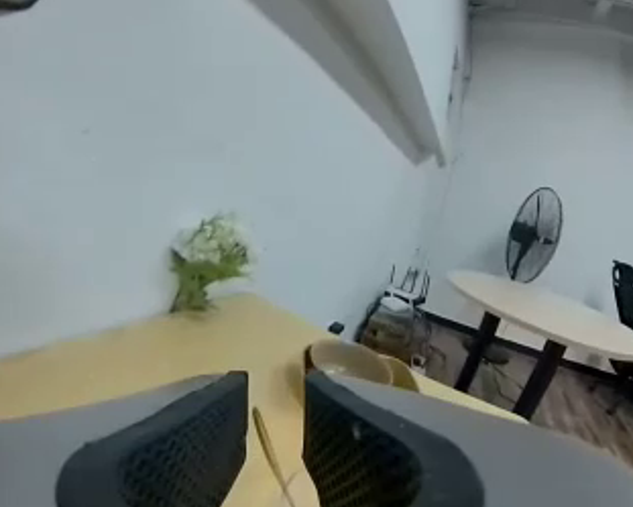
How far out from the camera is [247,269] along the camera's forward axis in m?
0.54

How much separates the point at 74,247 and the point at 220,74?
35.9cm

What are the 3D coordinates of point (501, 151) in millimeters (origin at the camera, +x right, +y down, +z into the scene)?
(1744, -896, 2630)

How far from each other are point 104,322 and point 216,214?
0.902ft

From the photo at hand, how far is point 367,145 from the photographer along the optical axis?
1.19 metres

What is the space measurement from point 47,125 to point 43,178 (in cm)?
6.2

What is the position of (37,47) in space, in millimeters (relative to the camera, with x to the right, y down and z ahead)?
(-285, -215, 197)

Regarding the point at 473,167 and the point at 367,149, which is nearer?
the point at 367,149

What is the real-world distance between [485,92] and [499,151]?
0.59 meters

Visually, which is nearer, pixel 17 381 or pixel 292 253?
pixel 17 381

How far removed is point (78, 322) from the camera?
35.1cm

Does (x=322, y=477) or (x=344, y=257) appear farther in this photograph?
(x=344, y=257)

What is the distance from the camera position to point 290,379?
439 mm

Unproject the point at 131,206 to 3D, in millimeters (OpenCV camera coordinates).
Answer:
(-261, -64, 381)

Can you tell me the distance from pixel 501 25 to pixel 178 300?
12.119 ft

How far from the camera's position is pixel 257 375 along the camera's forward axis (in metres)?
0.42

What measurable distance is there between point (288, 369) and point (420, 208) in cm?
264.3

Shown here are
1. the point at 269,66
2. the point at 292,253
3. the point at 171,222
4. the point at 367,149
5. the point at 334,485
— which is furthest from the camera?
the point at 367,149

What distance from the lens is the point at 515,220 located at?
91.88 inches

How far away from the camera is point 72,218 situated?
1.007ft

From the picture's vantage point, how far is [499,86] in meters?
2.56

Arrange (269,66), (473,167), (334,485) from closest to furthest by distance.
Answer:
(334,485)
(269,66)
(473,167)

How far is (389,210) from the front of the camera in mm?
1840
